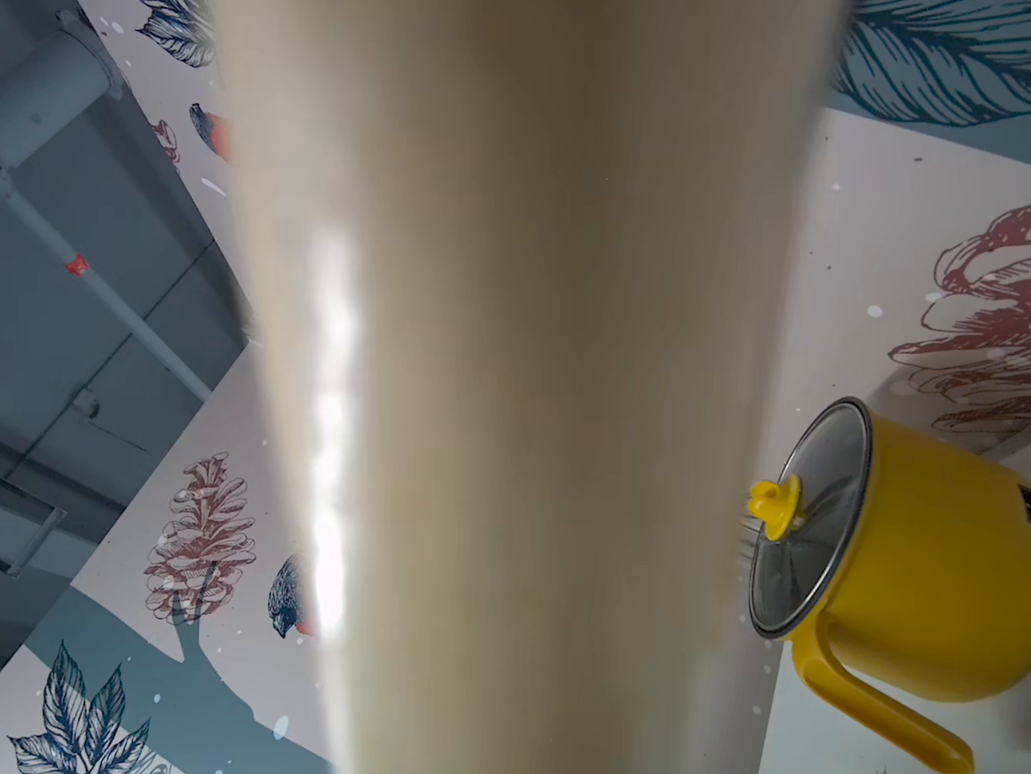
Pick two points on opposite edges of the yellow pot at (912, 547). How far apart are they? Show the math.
Physical size ≈ 17.1 cm
Edge pixels: (823, 699), (966, 452)
Size in pixels = √((966 − 823)² + (699 − 452)²) = 285 px
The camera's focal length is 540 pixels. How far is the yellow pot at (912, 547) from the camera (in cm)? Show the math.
Distance from the camera = focal length × physical size ÷ size in pixels = 540 × 17.1 ÷ 285 = 32.4 cm
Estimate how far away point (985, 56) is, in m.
0.273
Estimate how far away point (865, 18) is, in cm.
28.5
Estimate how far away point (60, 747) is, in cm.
70.1
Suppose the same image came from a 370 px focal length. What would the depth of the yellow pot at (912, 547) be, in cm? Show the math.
Distance from the camera = focal length × physical size ÷ size in pixels = 370 × 17.1 ÷ 285 = 22.2 cm
